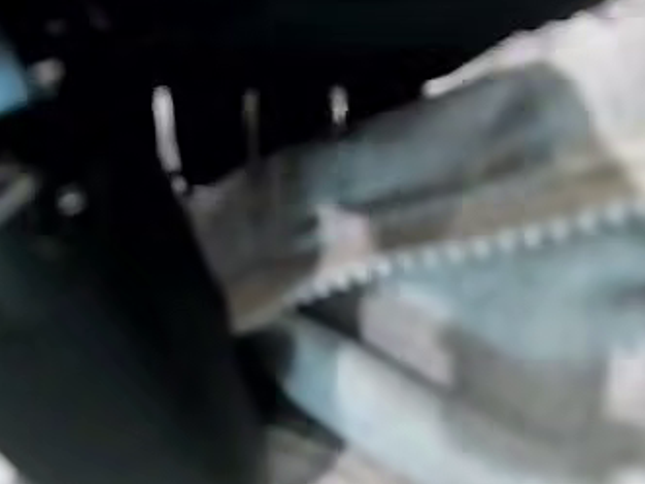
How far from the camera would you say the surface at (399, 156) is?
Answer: The estimated depth of the surface at (399, 156) from the camera is 0.095 metres.
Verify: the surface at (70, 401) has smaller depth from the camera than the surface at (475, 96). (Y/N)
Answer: Y
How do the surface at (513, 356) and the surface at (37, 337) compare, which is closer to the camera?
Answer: Checking the surface at (513, 356) against the surface at (37, 337), the one with less depth is the surface at (37, 337).
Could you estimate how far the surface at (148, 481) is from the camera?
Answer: The distance from the camera to the surface at (148, 481) comes out to 0.079 metres.
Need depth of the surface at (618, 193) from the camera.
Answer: From where the picture was taken, the surface at (618, 193) is about 0.083 metres away.
